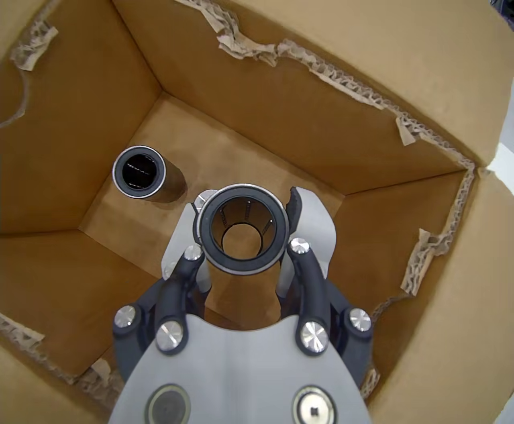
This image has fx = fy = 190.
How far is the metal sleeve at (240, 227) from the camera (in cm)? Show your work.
True size ≈ 4.9 cm
Endpoints: (225, 186), (258, 273)
Apparent size = √((258 − 225)² + (273 − 186)²) = 93 px
Distance from the camera = focal length × true size / apparent size = 190 × 4.9 / 93 = 10.0 cm
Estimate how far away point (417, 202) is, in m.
0.135
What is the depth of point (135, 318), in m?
0.068
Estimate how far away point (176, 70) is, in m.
0.187
